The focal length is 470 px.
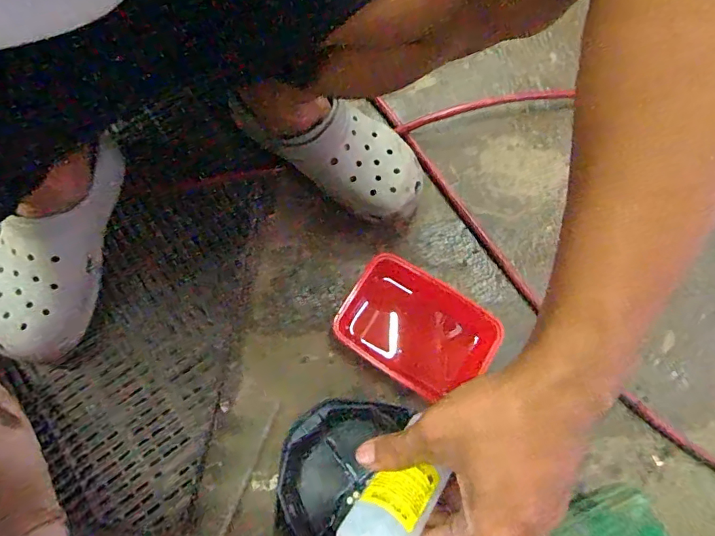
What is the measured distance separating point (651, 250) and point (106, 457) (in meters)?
0.554

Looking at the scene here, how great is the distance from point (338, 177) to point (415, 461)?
1.249ft

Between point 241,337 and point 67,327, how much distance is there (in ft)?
0.611

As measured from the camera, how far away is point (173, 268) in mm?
583

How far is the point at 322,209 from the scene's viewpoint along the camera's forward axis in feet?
2.003

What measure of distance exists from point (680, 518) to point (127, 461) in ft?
2.012

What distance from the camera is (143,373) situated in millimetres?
551

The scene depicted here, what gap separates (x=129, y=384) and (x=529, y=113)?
2.090 ft

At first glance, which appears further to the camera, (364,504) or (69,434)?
(69,434)

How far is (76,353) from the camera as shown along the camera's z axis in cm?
54.5

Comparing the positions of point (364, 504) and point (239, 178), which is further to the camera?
point (239, 178)

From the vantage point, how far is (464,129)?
0.686 m

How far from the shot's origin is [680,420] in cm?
56.4

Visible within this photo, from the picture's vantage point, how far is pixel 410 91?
27.34 inches

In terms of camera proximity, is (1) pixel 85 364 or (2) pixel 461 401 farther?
(1) pixel 85 364

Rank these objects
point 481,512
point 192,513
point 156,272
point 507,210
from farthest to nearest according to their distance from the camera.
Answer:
point 507,210 > point 156,272 > point 192,513 > point 481,512

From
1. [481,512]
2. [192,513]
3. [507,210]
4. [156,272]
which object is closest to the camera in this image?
[481,512]

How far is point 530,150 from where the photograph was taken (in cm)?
66.7

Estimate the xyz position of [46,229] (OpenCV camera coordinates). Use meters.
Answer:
(-0.335, -0.043, 0.509)

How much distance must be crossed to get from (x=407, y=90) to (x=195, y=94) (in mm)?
303

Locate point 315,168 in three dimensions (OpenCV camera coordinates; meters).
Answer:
(-0.053, -0.127, 0.599)

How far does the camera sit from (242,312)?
23.17 inches

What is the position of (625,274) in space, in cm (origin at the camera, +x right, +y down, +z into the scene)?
(12.3, 0.3, 21.6)
